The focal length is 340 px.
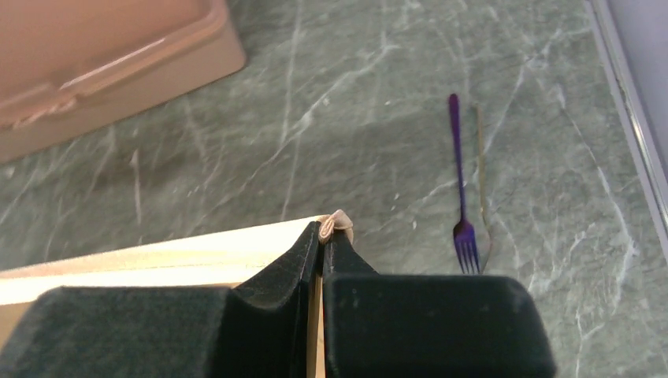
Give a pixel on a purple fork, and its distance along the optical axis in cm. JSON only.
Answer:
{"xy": [461, 180], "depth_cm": 39.9}

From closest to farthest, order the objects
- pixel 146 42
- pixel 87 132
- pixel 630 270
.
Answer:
pixel 146 42 → pixel 630 270 → pixel 87 132

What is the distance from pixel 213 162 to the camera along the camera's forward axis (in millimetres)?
435

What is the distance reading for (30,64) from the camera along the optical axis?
31.0 centimetres

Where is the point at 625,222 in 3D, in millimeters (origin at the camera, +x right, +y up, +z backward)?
(320, -39, -378)

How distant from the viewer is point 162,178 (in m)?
0.437

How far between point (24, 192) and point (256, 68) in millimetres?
351

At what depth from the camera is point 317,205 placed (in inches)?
16.26

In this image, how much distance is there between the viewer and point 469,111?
0.415m

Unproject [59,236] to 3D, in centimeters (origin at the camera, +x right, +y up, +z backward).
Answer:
(-36.3, -6.4, -43.6)

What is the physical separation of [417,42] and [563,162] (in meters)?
0.229

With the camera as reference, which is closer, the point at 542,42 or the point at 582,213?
the point at 582,213

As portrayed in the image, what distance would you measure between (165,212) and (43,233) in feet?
0.548

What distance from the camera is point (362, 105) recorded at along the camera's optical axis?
0.429m

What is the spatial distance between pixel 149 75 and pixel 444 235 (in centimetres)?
37.9

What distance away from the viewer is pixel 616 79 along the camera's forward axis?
40.7 cm

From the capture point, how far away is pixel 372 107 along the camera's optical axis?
0.428 m

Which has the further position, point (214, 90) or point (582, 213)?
point (214, 90)
